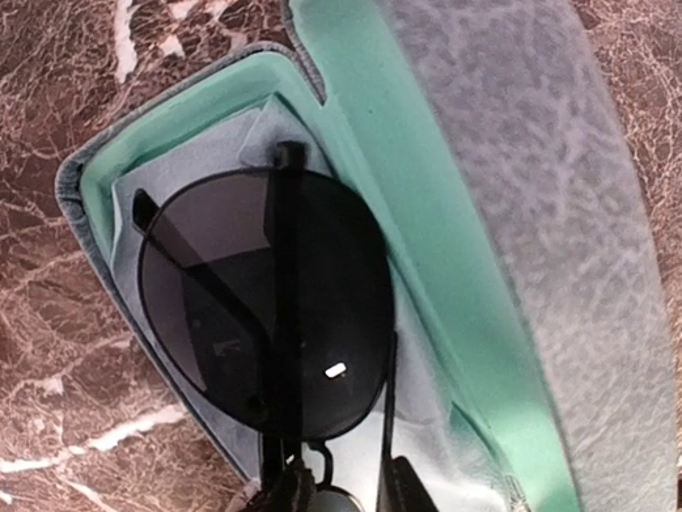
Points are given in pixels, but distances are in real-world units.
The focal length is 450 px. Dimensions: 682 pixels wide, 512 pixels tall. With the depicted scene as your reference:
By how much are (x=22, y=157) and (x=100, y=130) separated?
0.027 m

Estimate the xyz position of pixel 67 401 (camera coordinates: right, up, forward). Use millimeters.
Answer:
(-88, -48, 122)

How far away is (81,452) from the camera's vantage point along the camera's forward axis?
0.415 ft

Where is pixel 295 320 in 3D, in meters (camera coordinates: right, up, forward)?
(-0.010, -0.014, 0.101)

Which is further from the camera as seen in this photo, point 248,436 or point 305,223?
point 248,436

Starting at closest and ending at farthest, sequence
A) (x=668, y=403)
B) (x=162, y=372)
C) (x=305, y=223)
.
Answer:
(x=668, y=403) → (x=305, y=223) → (x=162, y=372)

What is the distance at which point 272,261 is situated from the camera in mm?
99

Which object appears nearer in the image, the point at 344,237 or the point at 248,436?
the point at 344,237

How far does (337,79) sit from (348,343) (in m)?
0.059

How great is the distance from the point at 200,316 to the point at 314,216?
0.112 ft

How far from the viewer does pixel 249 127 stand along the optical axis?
10.6 cm

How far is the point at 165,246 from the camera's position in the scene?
0.307 ft

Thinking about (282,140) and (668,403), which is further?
(282,140)

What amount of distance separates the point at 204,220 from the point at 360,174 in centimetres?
3.6

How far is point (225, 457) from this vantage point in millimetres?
129

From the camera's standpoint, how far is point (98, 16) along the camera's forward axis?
0.099 m

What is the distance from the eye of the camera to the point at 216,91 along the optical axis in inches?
3.78

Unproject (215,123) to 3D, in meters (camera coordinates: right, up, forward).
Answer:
(-0.031, 0.033, 0.105)

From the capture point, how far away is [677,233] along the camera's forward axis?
130 millimetres

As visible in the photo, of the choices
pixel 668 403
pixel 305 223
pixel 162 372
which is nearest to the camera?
pixel 668 403

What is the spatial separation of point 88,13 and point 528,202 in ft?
0.409

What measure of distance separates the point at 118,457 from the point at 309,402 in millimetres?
78

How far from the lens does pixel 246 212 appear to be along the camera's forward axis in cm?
9.7
